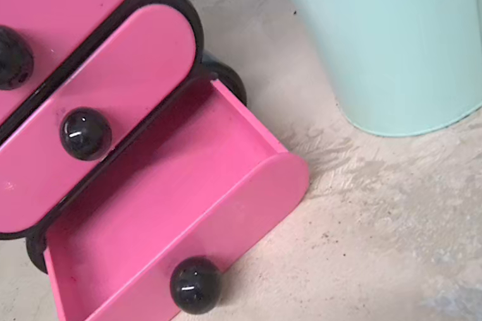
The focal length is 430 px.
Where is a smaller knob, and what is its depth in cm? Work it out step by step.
Position in the image: (83, 127)
Edge pixels: (60, 134), (111, 134)
Apparent span = 111 − 60 = 51 px
Physical span ≈ 2.9 cm
Depth = focal length × physical span / apparent span = 430 × 2.9 / 51 = 24.5 cm
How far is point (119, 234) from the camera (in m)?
0.328
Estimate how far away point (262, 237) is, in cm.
27.2
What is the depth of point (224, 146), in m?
0.318
